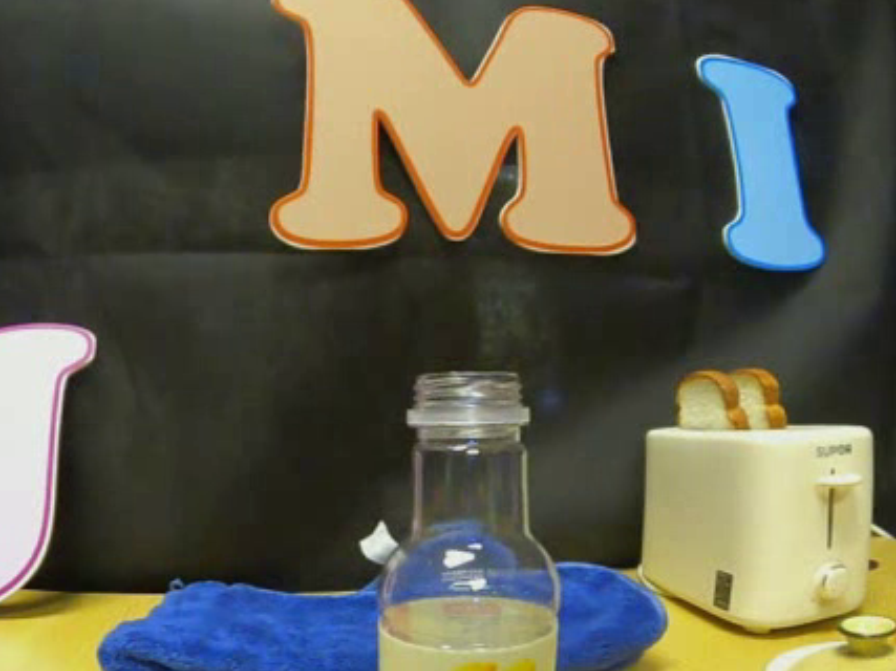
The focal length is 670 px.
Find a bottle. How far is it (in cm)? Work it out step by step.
Pixel: (475, 588)
Edge pixels: (380, 617), (557, 617)
Apparent size = 557 - 380 = 177 px
Actual size: about 5.3 cm
Depth = focal length * actual size / apparent size = 670 * 5.3 / 177 = 20.1 cm
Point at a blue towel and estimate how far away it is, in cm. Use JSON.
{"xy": [242, 644], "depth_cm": 35.8}
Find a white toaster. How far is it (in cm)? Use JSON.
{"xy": [754, 546], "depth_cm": 39.4}
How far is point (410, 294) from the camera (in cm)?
57.6
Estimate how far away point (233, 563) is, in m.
0.571
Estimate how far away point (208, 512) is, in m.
0.563
